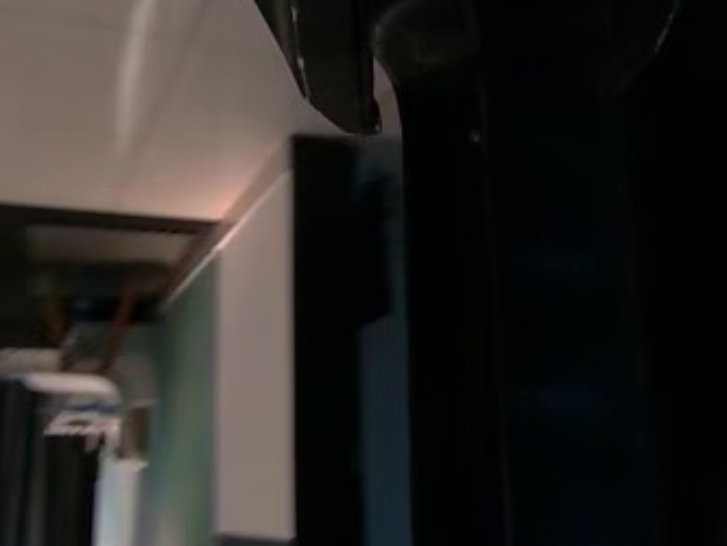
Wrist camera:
Operator: What distance is the spot at (656, 16) from the camera at?
a) 135 millimeters
b) 69 millimeters
Robot: b
Operator: Distance, the spot at (300, 16) to the spot at (431, 9)? I need it in mm.
Robot: 11 millimeters
Operator: How far is the spot at (437, 51) from where the picture was taken?
a) 75 millimeters
b) 159 millimeters
Robot: a
Operator: What's the depth of the spot at (459, 3) in this frame?
a) 68 millimeters
b) 111 millimeters
Robot: a
Operator: What is the Euclidean distance between the spot at (656, 16) and the spot at (335, 42)?
a) 27 millimeters
b) 38 millimeters
Robot: a
Operator: distance camera the spot at (300, 16)
a) 71 millimeters
b) 103 millimeters
Robot: a
Operator: depth of the spot at (411, 16)
a) 123 millimeters
b) 73 millimeters
c) 26 millimeters
d) 44 millimeters
Robot: b
Operator: How far apart, point to point, are the spot at (411, 16) and the spot at (437, 51)? I need it in mm.
Robot: 4 millimeters
